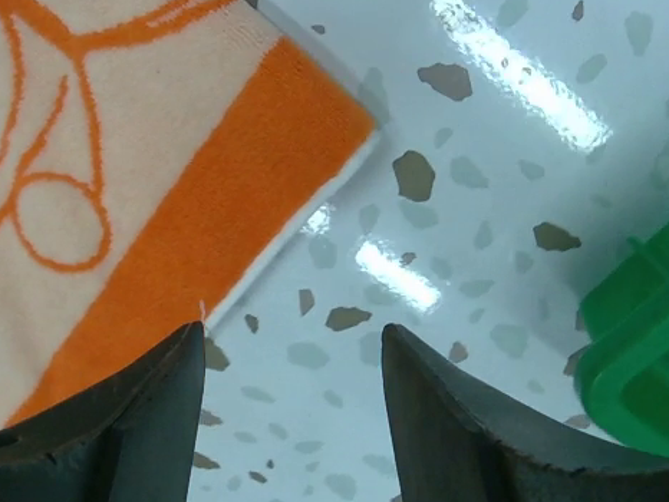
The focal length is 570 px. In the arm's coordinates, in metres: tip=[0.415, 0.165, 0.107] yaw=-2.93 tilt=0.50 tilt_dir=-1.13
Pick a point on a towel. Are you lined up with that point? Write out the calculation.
Towel: pixel (76, 141)
Going straight down, the gripper lands at: (322, 222)
Error right in the image ≈ -0.100 m
Error up in the image ≈ 0.034 m
Image right, in the arm's axes = (cos(yaw), sin(yaw)) = (cos(-2.93), sin(-2.93)) = (-0.978, -0.210)
Image up, in the arm's axes = (-sin(yaw), cos(yaw)) = (0.210, -0.978)
Move = error right × image right + error up × image up = -0.100 × (-0.978, -0.210) + 0.034 × (0.210, -0.978) = (0.105, -0.012) m
Goal = tip + move = (0.415, 0.165) + (0.105, -0.012) = (0.520, 0.153) m
Length of the move = √(0.105² + (-0.012)²) = 0.106 m
Lined up (within 0.02 m)? 0.106 ≥ 0.02, so no
